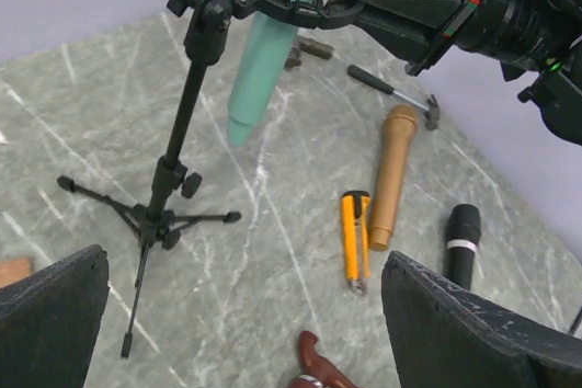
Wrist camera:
[request] Which sits nearest the claw tips: the tripod stand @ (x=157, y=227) or the teal microphone?
[reply] The teal microphone is nearest.
